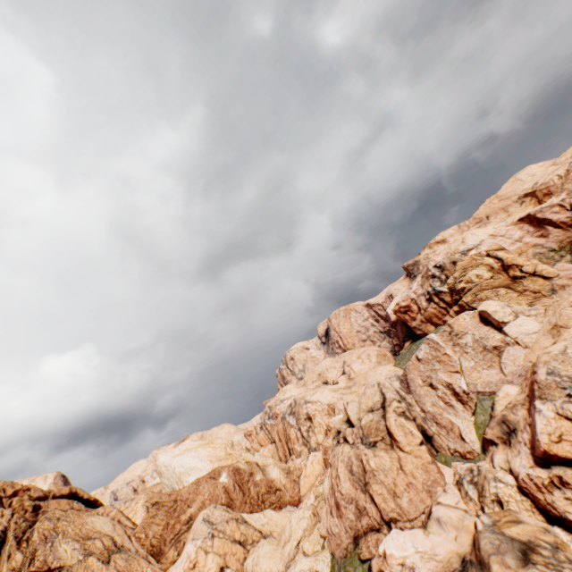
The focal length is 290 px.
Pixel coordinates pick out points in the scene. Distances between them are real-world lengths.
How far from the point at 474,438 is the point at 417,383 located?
5.38 metres

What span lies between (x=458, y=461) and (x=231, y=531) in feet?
101

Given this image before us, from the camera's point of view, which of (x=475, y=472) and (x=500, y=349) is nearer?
(x=475, y=472)

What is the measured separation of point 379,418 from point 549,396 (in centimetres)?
1207

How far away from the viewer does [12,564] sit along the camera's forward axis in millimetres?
25766

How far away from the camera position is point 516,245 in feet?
84.5

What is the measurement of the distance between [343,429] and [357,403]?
2.99 m

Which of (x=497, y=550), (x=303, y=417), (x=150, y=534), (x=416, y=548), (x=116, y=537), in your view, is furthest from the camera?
(x=303, y=417)

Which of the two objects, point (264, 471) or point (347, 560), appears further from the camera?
point (264, 471)

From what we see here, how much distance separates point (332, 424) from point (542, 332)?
41262mm

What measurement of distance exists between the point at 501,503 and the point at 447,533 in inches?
144

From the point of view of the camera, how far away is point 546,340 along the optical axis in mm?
19438

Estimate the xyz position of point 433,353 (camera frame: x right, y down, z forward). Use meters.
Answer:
(12.35, 5.63, 23.88)

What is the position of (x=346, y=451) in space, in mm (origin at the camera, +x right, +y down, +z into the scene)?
(5254, 14438, 24906)

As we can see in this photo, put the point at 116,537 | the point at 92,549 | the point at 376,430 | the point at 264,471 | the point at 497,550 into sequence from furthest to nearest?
1. the point at 264,471
2. the point at 116,537
3. the point at 92,549
4. the point at 376,430
5. the point at 497,550

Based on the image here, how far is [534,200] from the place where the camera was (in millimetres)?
66938

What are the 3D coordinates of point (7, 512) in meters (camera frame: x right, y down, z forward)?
(-29.58, 24.08, 30.39)

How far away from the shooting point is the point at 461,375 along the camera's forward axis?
21547 millimetres

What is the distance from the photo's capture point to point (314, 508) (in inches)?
1160

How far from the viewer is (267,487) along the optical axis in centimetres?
4603

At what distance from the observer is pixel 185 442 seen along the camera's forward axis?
60.0 m

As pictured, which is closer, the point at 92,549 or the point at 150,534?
the point at 92,549

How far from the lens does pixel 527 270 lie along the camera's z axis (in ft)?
78.9
